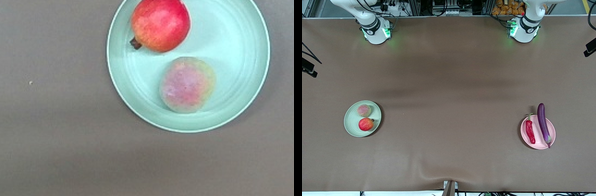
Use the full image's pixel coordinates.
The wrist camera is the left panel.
A grasp on the yellow-green blushed fruit located at x=188, y=84 requires a jaw opening of about 65 mm.
